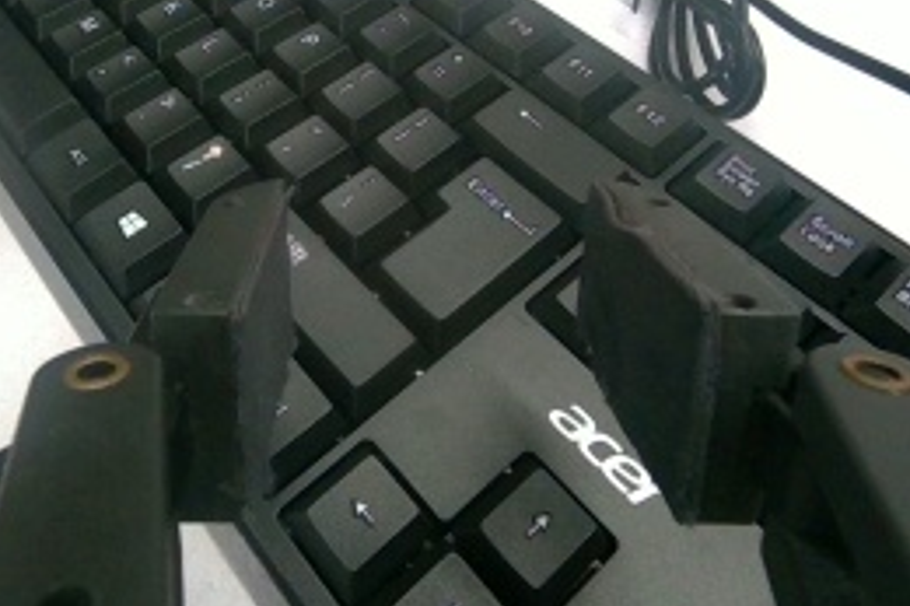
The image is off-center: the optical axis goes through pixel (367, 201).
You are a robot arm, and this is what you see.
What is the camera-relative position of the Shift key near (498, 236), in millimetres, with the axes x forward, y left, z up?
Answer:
[145, -25, -7]
